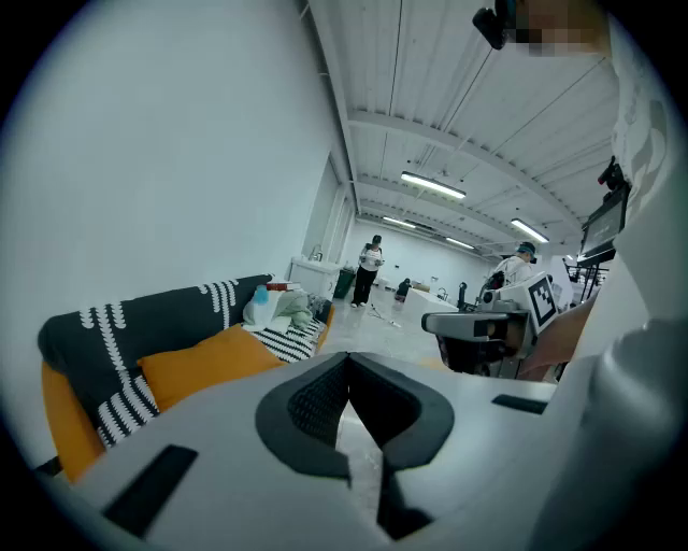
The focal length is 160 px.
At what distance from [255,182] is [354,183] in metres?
3.023

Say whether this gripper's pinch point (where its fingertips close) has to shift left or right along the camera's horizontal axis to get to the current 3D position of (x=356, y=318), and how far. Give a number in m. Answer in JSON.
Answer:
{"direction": "right", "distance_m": 0.186}

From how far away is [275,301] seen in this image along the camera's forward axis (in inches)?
42.67

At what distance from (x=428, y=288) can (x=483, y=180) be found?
3235 mm

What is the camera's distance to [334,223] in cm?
347.2

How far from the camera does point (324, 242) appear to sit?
352.1 cm

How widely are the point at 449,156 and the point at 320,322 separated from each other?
281.6 cm

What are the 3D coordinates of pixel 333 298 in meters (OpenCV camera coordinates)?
(-0.241, 0.531, 3.418)

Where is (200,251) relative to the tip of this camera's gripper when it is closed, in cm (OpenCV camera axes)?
(-79.8, -17.6, 60.1)

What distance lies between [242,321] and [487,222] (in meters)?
4.722

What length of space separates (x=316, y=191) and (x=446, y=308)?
293.3cm

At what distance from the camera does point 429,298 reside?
3.052 metres

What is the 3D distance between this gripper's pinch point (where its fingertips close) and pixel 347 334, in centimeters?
216.2

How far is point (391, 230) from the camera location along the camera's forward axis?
4672 mm

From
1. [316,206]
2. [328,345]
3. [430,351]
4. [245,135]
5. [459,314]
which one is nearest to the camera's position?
[459,314]

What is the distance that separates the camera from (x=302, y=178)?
60.59 inches

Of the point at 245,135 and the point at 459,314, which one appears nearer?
the point at 459,314

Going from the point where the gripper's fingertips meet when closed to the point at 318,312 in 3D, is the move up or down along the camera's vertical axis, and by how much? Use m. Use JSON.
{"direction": "down", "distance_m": 0.293}

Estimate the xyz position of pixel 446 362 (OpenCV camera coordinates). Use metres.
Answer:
(0.147, 0.128, 0.196)

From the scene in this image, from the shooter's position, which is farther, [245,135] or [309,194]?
[309,194]

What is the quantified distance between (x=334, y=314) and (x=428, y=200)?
3059 millimetres

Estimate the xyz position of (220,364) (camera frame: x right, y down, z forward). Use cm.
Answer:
(-47.2, 34.5, 48.1)

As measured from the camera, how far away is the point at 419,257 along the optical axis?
457.2cm

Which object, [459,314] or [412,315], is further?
[412,315]

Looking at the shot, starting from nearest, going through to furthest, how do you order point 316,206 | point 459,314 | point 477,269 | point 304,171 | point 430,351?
point 459,314
point 304,171
point 430,351
point 316,206
point 477,269

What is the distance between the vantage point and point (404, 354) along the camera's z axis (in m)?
1.913

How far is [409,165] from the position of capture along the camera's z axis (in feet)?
8.038
